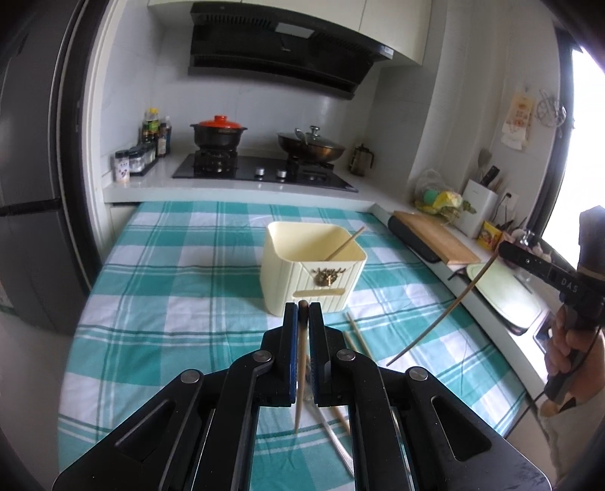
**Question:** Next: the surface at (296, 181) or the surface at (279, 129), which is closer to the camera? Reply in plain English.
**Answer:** For the surface at (296, 181) versus the surface at (279, 129), closer to the camera is the surface at (296, 181).

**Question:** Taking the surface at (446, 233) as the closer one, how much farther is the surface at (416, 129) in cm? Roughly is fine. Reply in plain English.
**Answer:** Along the depth axis, the surface at (416, 129) lies beyond the surface at (446, 233) by 15 cm.

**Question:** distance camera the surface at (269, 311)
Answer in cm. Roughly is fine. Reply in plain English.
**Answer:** The picture puts the surface at (269, 311) at a depth of 40 cm.

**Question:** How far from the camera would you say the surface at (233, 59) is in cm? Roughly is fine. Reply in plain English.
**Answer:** From the viewpoint of this photo, the surface at (233, 59) is 78 cm away.

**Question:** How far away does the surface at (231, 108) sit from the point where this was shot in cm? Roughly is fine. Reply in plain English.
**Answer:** From the lens, the surface at (231, 108) is about 103 cm away.

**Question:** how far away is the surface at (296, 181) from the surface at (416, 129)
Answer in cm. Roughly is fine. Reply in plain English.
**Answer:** The surface at (416, 129) and the surface at (296, 181) are 64 cm apart.

